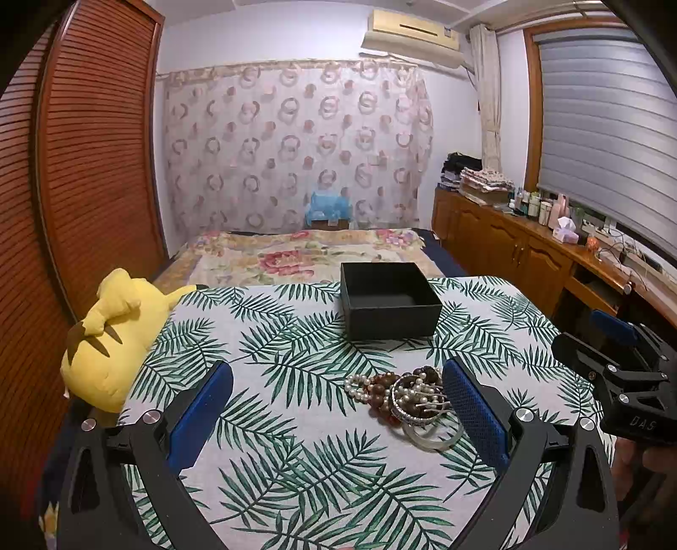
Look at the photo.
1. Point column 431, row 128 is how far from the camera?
186.7 centimetres
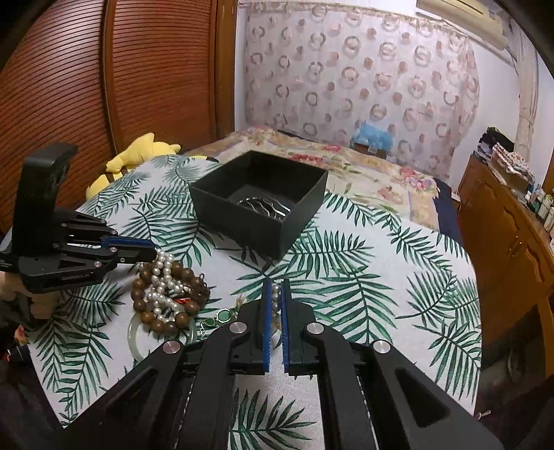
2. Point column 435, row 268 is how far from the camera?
21.9 centimetres
